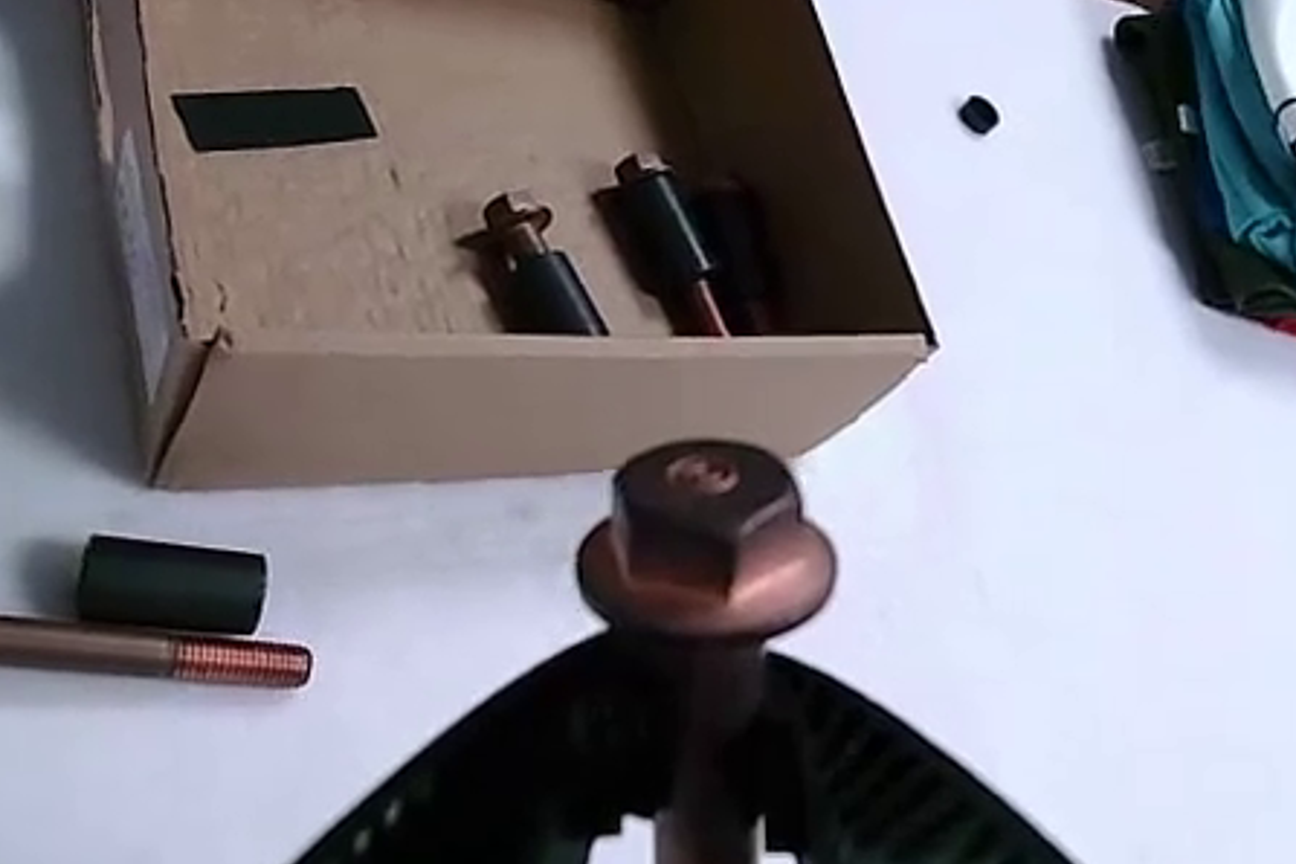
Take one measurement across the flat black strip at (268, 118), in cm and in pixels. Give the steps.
True size ~ 4.9 cm
Edge pixels: (182, 125), (367, 111)
Size in the image = sqrt((367 - 182)**2 + (125 - 111)**2) = 186 px
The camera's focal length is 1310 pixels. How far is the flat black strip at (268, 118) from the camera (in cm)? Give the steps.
Depth = focal length * true size / size in the image = 1310 * 4.9 / 186 = 34.5 cm
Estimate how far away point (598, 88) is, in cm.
42.0
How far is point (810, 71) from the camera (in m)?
0.39
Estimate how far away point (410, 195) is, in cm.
36.0
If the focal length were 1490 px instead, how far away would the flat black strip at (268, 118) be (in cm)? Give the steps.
Depth = focal length * true size / size in the image = 1490 * 4.9 / 186 = 39.3 cm
